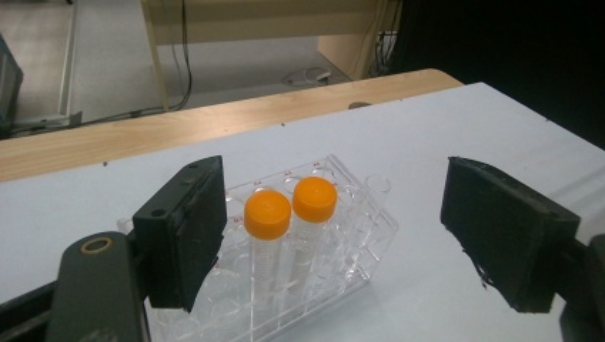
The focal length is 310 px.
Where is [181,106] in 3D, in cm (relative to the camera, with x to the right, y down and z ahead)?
(-61.9, -33.6, 159.1)

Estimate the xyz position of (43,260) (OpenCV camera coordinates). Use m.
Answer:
(-0.196, 0.067, 0.233)

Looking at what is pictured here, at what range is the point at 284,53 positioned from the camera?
2243 mm

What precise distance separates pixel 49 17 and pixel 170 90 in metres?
1.507

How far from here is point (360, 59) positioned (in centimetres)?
186.1

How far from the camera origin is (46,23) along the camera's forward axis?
2223 mm

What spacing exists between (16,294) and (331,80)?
195.1 cm

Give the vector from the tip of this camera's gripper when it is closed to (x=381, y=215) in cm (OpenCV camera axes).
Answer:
(4.3, 2.2, 9.1)

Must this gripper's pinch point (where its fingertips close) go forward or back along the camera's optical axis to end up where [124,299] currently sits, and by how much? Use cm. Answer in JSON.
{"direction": "back", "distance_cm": 6.6}

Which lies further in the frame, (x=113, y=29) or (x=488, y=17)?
(x=113, y=29)

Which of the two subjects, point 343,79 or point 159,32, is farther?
point 343,79

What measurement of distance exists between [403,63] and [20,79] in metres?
1.850

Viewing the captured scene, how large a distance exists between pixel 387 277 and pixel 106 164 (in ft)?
0.950

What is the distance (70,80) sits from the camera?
1.702m

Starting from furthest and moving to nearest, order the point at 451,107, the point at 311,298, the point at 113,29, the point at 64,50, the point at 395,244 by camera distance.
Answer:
the point at 113,29 → the point at 64,50 → the point at 451,107 → the point at 395,244 → the point at 311,298

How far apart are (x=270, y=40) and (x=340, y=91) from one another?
2096 millimetres

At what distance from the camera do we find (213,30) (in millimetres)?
1382

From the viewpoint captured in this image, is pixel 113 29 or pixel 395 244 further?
pixel 113 29

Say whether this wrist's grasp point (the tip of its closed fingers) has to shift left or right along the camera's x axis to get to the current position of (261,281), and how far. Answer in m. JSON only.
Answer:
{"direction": "left", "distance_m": 0.031}

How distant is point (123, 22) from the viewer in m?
2.401

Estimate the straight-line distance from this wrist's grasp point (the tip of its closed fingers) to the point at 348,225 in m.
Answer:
0.091

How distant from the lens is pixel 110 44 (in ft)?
6.850

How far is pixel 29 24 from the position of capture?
216.2 cm

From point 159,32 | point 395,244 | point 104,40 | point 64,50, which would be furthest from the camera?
point 104,40

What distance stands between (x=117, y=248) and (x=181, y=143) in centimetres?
34.0

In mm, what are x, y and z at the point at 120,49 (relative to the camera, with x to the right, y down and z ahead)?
(-1214, -818, 2055)

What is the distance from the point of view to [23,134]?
4.369 feet
